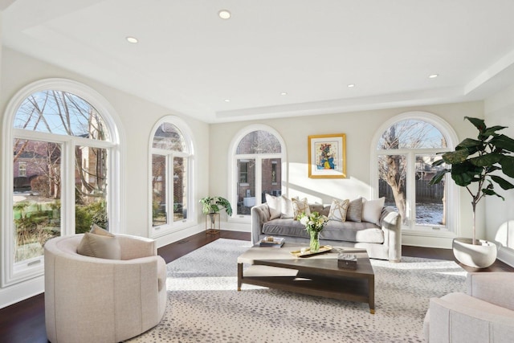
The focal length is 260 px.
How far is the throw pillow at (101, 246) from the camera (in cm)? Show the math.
Endpoints: (77, 247), (120, 253)
Actual span ≈ 38.6 cm
Span in pixels = √((120 - 77)² + (253 - 247)²) = 43 px
Distance from the camera = focal length · actual span / span in pixels = 260 · 38.6 / 43 = 233.4 cm
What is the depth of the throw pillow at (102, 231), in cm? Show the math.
Endpoints: (90, 227), (114, 236)
Actual span ≈ 24.8 cm
Span in pixels = √((114 - 90)² + (236 - 227)²) = 26 px
Distance from the camera = focal length · actual span / span in pixels = 260 · 24.8 / 26 = 248.0 cm
